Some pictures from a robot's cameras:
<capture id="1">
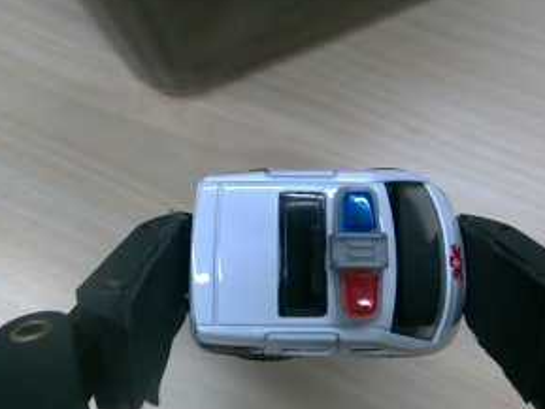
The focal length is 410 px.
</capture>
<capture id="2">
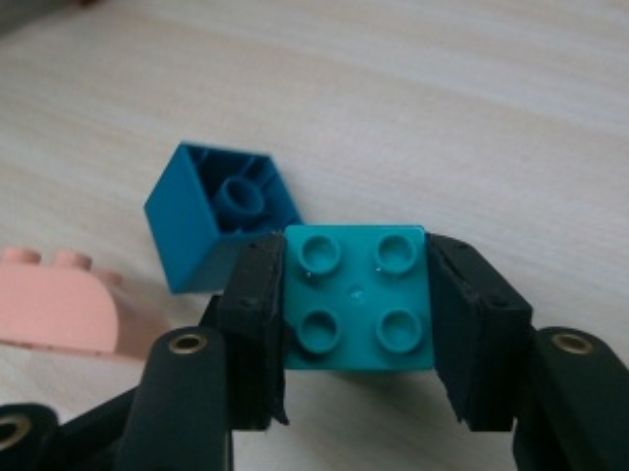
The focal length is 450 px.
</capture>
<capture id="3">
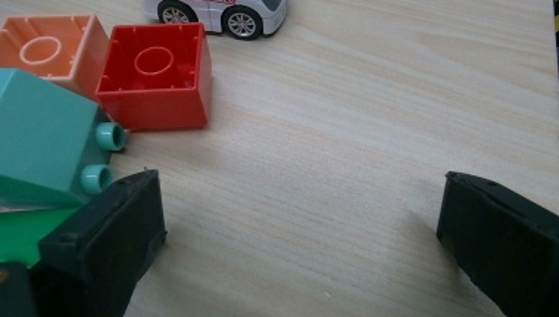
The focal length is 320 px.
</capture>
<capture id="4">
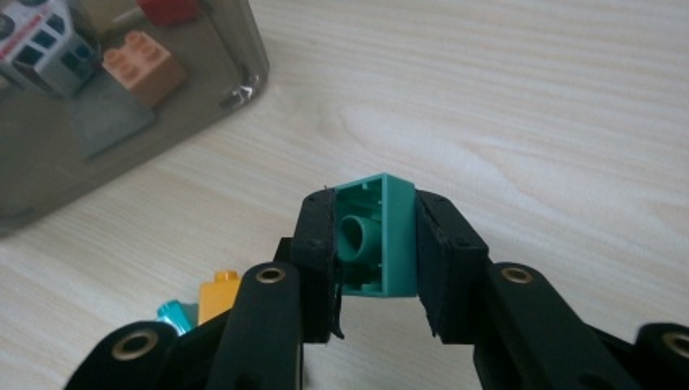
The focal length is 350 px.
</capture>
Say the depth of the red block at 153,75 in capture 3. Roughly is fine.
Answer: 10 cm
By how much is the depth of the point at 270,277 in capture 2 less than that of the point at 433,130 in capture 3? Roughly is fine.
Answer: 4 cm
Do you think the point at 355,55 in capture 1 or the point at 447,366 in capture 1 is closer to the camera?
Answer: the point at 447,366 in capture 1
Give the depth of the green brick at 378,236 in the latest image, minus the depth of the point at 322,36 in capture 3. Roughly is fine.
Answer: -5 cm
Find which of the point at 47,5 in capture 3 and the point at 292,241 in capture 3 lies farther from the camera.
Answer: the point at 47,5 in capture 3
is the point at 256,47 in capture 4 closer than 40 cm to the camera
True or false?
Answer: true
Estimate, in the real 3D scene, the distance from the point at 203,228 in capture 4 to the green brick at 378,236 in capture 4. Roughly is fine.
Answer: 12 cm
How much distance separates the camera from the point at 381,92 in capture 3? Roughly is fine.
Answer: 13 cm
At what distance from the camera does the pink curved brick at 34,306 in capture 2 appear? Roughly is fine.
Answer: 11 cm
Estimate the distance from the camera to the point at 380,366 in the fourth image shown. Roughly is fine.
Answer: 15 cm
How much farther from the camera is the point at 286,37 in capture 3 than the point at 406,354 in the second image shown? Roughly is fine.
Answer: 6 cm
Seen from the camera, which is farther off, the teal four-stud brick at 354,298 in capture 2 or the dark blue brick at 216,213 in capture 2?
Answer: the dark blue brick
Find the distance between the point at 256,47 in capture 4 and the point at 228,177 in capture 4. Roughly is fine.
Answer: 7 cm
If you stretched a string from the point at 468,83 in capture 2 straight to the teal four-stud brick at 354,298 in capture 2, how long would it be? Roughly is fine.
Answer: 10 cm
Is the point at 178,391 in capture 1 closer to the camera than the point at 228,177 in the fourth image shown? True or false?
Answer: true
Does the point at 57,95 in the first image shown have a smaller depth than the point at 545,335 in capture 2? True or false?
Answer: false
